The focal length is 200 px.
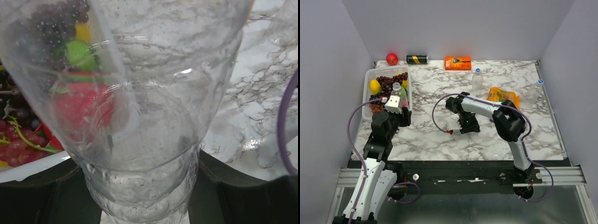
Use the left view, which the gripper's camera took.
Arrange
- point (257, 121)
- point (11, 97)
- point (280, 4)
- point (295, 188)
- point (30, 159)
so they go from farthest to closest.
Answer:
point (280, 4), point (257, 121), point (11, 97), point (30, 159), point (295, 188)

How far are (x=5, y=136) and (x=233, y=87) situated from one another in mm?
404

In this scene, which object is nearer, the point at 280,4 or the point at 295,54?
the point at 295,54

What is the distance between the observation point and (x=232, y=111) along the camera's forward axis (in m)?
0.380

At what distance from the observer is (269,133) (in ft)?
1.188

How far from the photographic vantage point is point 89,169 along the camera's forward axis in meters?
0.098

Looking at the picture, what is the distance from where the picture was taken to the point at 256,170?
333 mm

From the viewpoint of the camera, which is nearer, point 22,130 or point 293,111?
point 22,130

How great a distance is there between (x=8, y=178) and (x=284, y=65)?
0.538 m

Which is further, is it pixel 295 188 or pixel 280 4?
pixel 280 4

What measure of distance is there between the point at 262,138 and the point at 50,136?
36.1cm

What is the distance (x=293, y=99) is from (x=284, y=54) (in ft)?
0.392

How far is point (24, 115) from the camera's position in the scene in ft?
0.942

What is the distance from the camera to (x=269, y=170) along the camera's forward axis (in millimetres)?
333

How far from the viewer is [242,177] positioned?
71mm

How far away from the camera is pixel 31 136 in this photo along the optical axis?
265mm

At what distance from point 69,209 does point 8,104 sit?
10.32 inches

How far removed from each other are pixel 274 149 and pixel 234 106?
0.106 metres

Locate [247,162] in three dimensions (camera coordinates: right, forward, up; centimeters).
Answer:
(17.3, 33.8, -9.0)

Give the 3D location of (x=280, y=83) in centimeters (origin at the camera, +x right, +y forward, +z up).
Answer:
(28.2, 40.9, 6.1)

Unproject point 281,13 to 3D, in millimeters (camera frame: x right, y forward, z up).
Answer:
(288, 418, 214)

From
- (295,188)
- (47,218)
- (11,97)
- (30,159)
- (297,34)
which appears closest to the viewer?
(295,188)

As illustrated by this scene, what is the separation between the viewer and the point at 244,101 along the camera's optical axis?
0.389m
